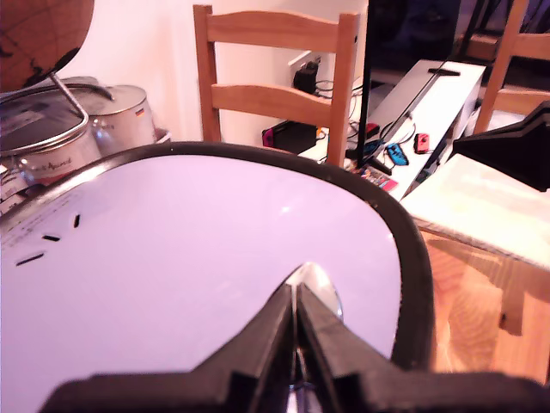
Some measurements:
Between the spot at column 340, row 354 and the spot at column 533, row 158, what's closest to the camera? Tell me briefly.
The spot at column 340, row 354 is nearer the lens.
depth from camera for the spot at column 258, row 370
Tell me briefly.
7.9 cm or so.
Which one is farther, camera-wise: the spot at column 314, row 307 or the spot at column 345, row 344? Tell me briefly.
Probably the spot at column 314, row 307.
